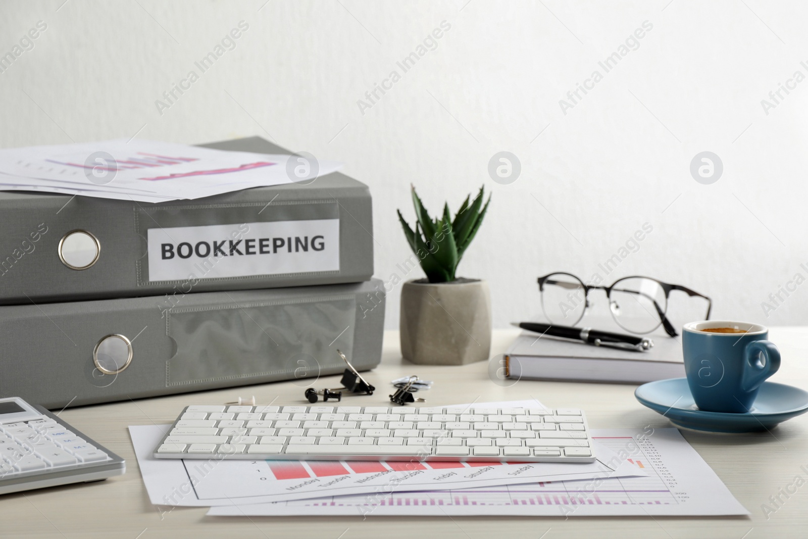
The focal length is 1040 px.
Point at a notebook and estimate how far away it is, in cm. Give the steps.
Pixel: (592, 360)
Edges: (505, 359), (683, 362)
Size in the image = sqrt((683 - 505)**2 + (362 - 359)**2) = 178 px
Physical size ~ 14.3 cm
Depth = focal length * physical size / size in the image = 1040 * 14.3 / 178 = 83.6 cm
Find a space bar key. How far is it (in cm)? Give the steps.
Pixel: (355, 450)
Edges: (284, 452), (422, 450)
Size in the image = sqrt((422 - 284)**2 + (452 - 450)**2) = 138 px
Physical size ~ 8.8 cm
Depth = focal length * physical size / size in the image = 1040 * 8.8 / 138 = 66.3 cm
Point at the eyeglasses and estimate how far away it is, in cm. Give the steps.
Pixel: (622, 301)
Edges: (541, 296), (711, 308)
Size in the image = sqrt((711 - 541)**2 + (308 - 296)**2) = 170 px
Physical size ~ 15.2 cm
Depth = focal length * physical size / size in the image = 1040 * 15.2 / 170 = 93.0 cm
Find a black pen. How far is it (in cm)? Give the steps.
Pixel: (588, 336)
Edges: (511, 323), (653, 344)
Size in the image = sqrt((653 - 511)**2 + (344 - 323)**2) = 144 px
Physical size ~ 12.0 cm
Depth = focal length * physical size / size in the image = 1040 * 12.0 / 144 = 86.7 cm
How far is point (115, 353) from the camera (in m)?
0.773
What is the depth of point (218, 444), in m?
0.669
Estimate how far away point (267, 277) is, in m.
0.825
